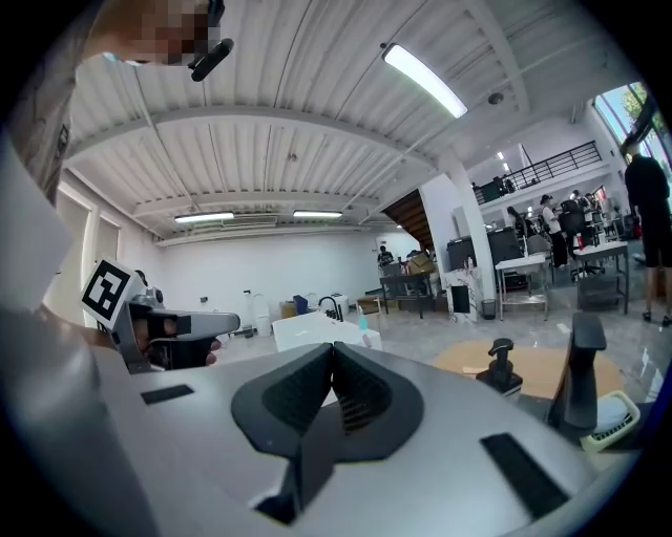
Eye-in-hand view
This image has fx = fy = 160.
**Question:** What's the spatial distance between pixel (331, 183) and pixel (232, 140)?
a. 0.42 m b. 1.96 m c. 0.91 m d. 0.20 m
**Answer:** b

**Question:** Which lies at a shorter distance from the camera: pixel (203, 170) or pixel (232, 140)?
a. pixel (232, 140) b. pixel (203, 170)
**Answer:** a

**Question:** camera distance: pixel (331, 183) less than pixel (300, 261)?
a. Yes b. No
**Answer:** a

